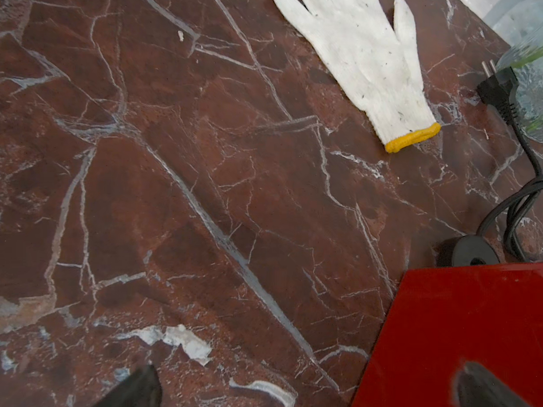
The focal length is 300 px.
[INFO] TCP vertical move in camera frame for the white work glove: Up.
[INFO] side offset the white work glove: Right by 6 centimeters.
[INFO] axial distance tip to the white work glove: 26 centimeters.
